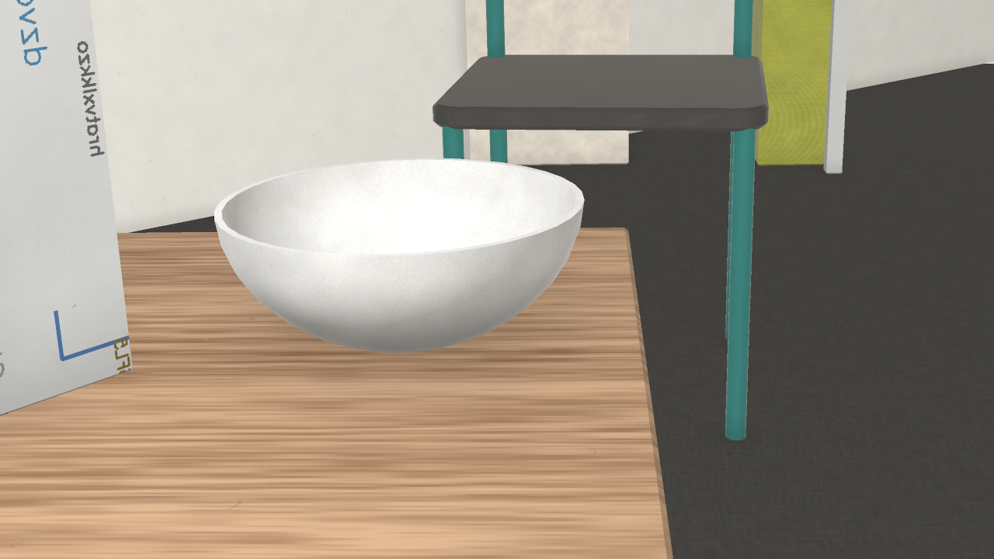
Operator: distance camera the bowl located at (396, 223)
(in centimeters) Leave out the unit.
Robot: 62.8
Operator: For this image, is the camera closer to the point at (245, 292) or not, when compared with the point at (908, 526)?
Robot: Yes
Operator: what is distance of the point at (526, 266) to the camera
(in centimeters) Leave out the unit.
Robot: 51.6
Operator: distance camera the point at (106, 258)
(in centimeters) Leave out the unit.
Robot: 51.9
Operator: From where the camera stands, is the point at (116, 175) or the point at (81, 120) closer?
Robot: point at (81, 120)
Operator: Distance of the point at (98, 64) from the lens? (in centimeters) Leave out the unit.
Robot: 283.3
